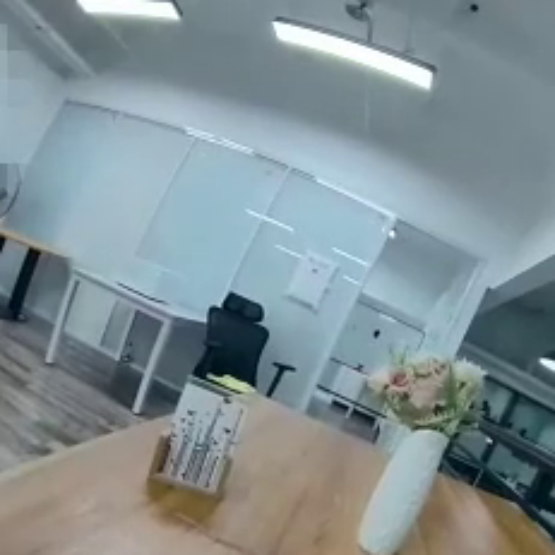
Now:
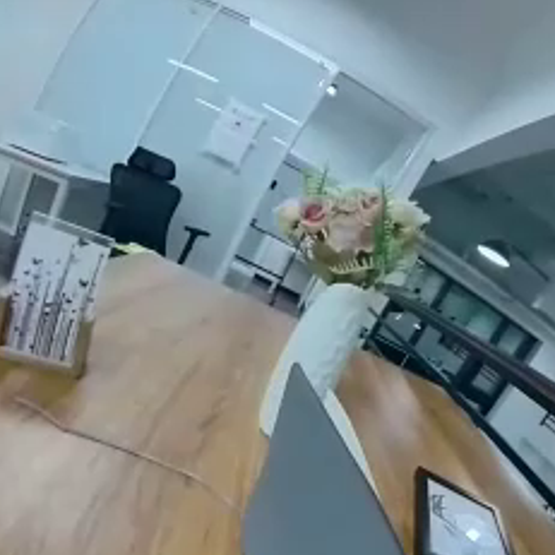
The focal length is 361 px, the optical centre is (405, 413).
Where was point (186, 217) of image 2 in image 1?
[274, 354]
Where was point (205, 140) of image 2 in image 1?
[287, 285]
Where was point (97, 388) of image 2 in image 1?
[233, 508]
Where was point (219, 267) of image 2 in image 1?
[304, 397]
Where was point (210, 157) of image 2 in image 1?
[292, 300]
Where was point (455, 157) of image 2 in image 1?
[508, 283]
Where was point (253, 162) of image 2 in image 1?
[329, 303]
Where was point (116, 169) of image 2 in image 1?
[212, 311]
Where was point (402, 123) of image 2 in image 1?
[456, 258]
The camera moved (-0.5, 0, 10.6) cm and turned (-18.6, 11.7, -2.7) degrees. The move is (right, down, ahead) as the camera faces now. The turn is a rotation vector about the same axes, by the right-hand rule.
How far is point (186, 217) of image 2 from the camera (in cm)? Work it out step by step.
In image 1: (274, 354)
Lens distortion: too large to triangulate
Depth ≈ 249.8 cm
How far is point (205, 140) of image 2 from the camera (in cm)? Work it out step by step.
In image 1: (287, 285)
Lens distortion: too large to triangulate
Depth ≈ 228.4 cm
